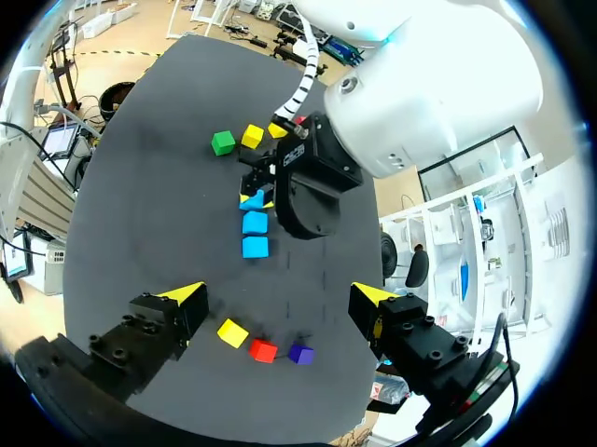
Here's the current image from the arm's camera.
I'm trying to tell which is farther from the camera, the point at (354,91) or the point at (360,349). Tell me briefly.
The point at (360,349) is further away.
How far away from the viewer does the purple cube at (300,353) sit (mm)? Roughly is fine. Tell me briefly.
Depth: 272 mm.
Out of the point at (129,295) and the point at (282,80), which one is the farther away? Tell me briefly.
Looks like the point at (282,80).
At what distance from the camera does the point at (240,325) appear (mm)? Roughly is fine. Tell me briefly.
About 269 mm.
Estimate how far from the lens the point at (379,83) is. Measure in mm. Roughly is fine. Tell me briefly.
Roughly 93 mm.
